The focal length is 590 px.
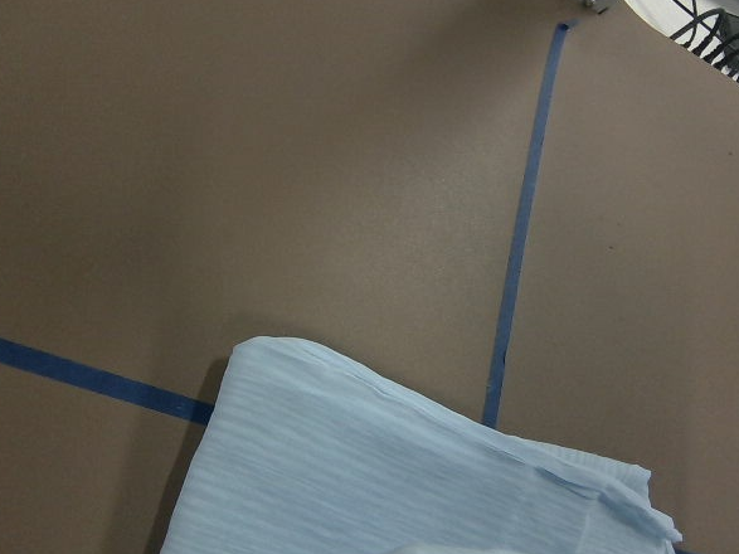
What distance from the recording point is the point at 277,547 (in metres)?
0.27

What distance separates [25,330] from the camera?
0.26 m

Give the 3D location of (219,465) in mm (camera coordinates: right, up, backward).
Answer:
(-69, -86, -268)

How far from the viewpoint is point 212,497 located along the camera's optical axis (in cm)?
26.3

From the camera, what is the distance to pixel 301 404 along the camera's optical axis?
11.44 inches

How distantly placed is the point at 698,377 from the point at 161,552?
357 millimetres

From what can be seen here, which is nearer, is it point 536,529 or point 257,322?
point 257,322

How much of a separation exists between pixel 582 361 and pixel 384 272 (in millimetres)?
143

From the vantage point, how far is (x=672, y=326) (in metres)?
0.41

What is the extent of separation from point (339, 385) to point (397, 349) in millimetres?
41

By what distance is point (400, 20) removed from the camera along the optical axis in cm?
38.4

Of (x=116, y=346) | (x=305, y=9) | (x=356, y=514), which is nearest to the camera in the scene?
(x=116, y=346)

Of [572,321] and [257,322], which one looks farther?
[572,321]

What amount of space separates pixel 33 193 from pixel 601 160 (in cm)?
35.9

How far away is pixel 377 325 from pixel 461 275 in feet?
0.21

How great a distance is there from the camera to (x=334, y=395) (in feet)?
0.98

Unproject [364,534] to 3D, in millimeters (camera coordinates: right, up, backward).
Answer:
(-2, -127, -288)

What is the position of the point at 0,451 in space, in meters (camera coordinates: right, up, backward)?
(-0.153, -0.073, -0.241)

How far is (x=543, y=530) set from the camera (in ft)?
1.07

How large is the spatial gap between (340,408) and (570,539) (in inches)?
6.16

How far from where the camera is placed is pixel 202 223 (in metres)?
0.30

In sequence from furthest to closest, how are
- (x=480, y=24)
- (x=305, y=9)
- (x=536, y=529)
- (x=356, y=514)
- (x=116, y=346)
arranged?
1. (x=480, y=24)
2. (x=305, y=9)
3. (x=536, y=529)
4. (x=356, y=514)
5. (x=116, y=346)

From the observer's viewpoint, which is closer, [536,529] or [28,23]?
[28,23]
